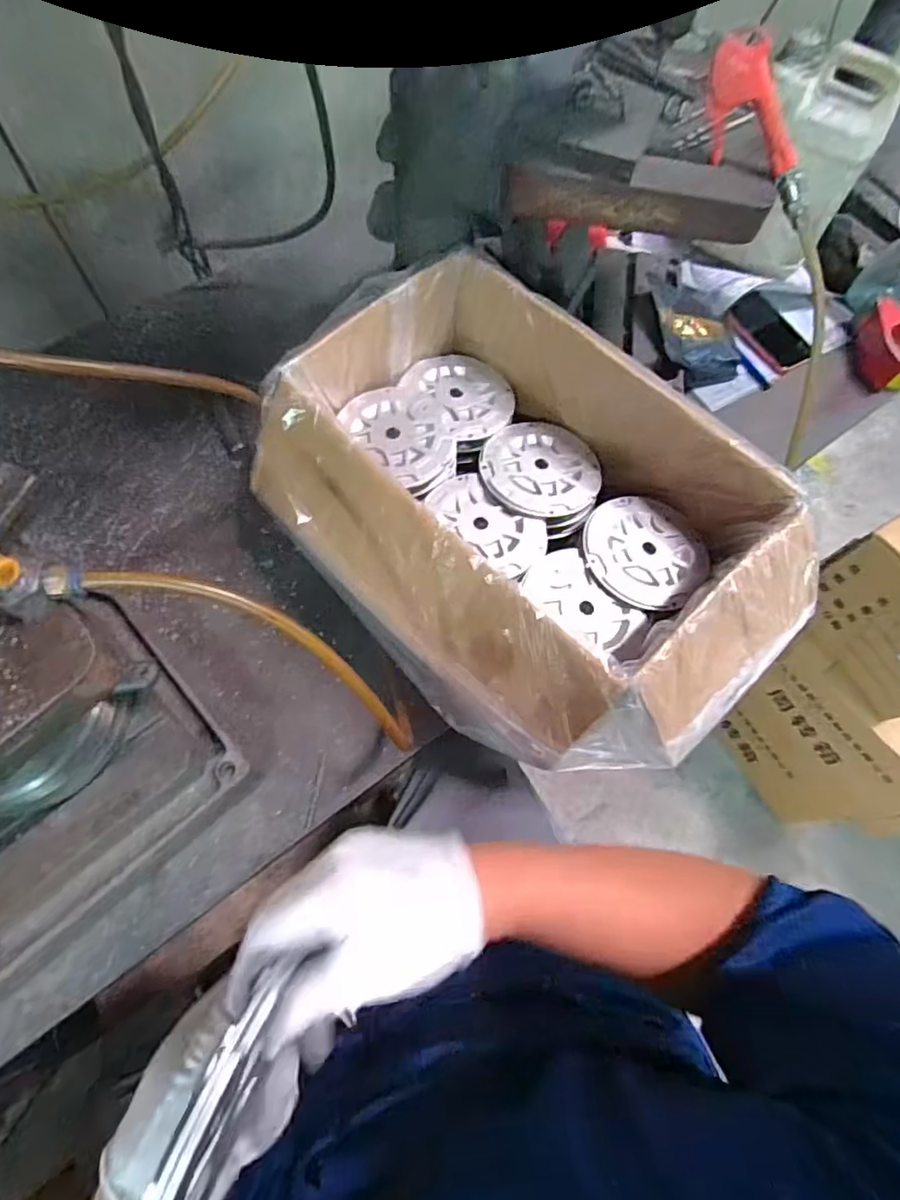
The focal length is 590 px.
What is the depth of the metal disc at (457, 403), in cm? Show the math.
Edge pixels: (420, 360), (499, 431)
Real span ≈ 12.7 cm
Span in the image = √((499 - 420)² + (431 - 360)²) = 106 px
Distance from the camera = focal length · real span / span in the image = 590 · 12.7 / 106 = 70.7 cm
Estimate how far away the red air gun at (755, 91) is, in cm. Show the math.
Edge pixels: (762, 36), (775, 181)
Real span ≈ 13.6 cm
Span in the image = √((775 - 762)² + (181 - 36)²) = 146 px
Distance from the camera = focal length · real span / span in the image = 590 · 13.6 / 146 = 55.0 cm
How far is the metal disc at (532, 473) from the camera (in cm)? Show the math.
Edge pixels: (478, 472), (601, 472)
Real span ≈ 14.2 cm
Span in the image = 601 - 478 = 123 px
Distance from the camera = focal length · real span / span in the image = 590 · 14.2 / 123 = 68.1 cm
